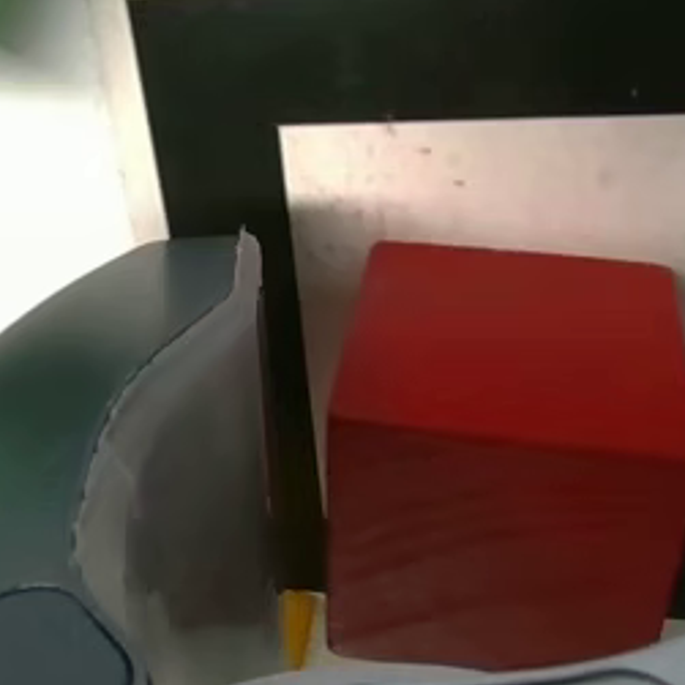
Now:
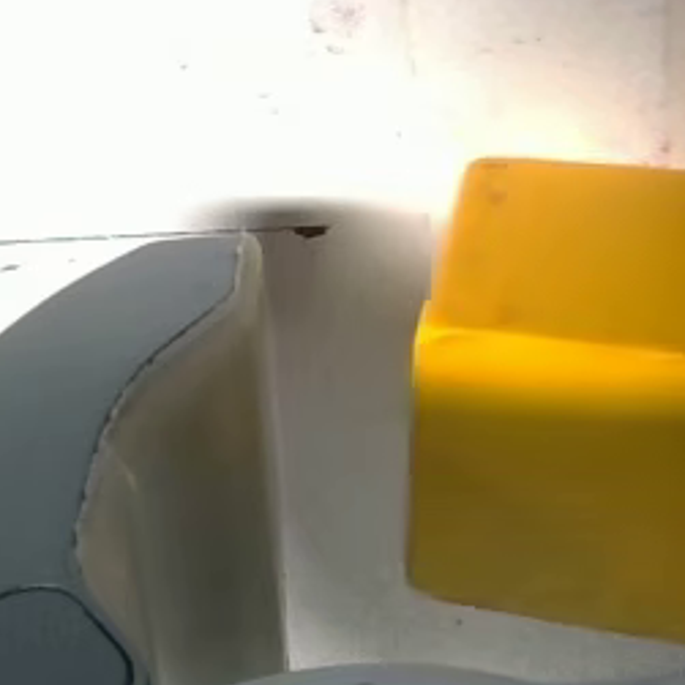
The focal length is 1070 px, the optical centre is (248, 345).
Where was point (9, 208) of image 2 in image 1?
out of view
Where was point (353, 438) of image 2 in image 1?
out of view
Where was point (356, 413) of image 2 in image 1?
out of view
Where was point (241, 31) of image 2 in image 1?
out of view
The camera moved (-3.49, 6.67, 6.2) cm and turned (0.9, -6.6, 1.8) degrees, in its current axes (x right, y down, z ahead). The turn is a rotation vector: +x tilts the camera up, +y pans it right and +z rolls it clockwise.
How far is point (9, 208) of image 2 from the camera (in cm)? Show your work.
Match in image 1: out of view, so can't triangulate
Depth ≈ 16.5 cm
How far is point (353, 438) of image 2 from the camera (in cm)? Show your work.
Match in image 1: out of view, so can't triangulate
Depth ≈ 17.0 cm
